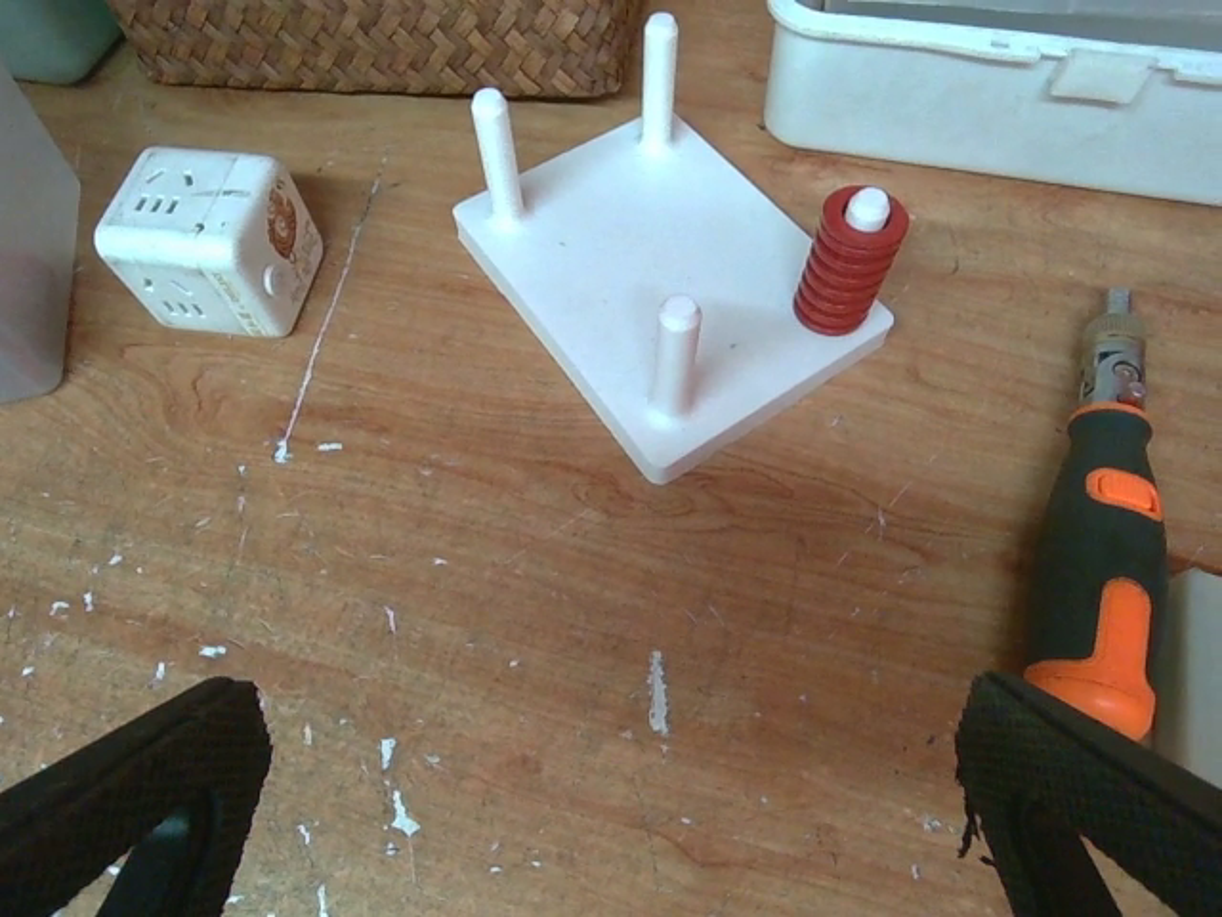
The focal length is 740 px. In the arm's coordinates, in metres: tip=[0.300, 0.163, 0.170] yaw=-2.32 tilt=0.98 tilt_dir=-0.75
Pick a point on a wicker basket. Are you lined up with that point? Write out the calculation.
Wicker basket: pixel (548, 48)
Where the gripper would land, going straight down: (619, 803)
Offset right in the picture ≈ -0.032 m
Offset up in the picture ≈ 0.313 m
Picture right, in the arm's axes = (cos(yaw), sin(yaw)) = (cos(-2.32), sin(-2.32)) = (-0.681, -0.732)
Picture up, in the arm's axes = (-sin(yaw), cos(yaw)) = (0.732, -0.681)
Move = offset right × picture right + offset up × picture up = -0.032 × (-0.681, -0.732) + 0.313 × (0.732, -0.681) = (0.251, -0.190) m
New position = tip + move = (0.300, 0.163) + (0.251, -0.190) = (0.551, -0.027) m
Length of the move = √(0.251² + (-0.190)²) = 0.315 m
Lined up (within 0.02 m)? 0.315 ≥ 0.02, so no
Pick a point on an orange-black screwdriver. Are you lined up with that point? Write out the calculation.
Orange-black screwdriver: pixel (1096, 600)
Where the gripper would land, going straight down: (619, 803)
Offset right in the picture ≈ 0.146 m
Offset up in the picture ≈ 0.053 m
Picture right, in the arm's axes = (cos(yaw), sin(yaw)) = (cos(-2.32), sin(-2.32)) = (-0.681, -0.732)
Picture up, in the arm's axes = (-sin(yaw), cos(yaw)) = (0.732, -0.681)
Move = offset right × picture right + offset up × picture up = 0.146 × (-0.681, -0.732) + 0.053 × (0.732, -0.681) = (-0.061, -0.143) m
New position = tip + move = (0.300, 0.163) + (-0.061, -0.143) = (0.239, 0.020) m
Length of the move = √((-0.061)² + (-0.143)²) = 0.155 m
Lined up (within 0.02 m)? 0.155 ≥ 0.02, so no
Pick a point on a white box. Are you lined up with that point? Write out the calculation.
White box: pixel (1062, 109)
Where the gripper would land, going straight down: (619, 803)
Offset right in the picture ≈ 0.188 m
Offset up in the picture ≈ 0.262 m
Picture right, in the arm's axes = (cos(yaw), sin(yaw)) = (cos(-2.32), sin(-2.32)) = (-0.681, -0.732)
Picture up, in the arm's axes = (-sin(yaw), cos(yaw)) = (0.732, -0.681)
Move = offset right × picture right + offset up × picture up = 0.188 × (-0.681, -0.732) + 0.262 × (0.732, -0.681) = (0.064, -0.316) m
New position = tip + move = (0.300, 0.163) + (0.064, -0.316) = (0.364, -0.153) m
Length of the move = √(0.064² + (-0.316)²) = 0.322 m
Lined up (within 0.02 m)? 0.322 ≥ 0.02, so no
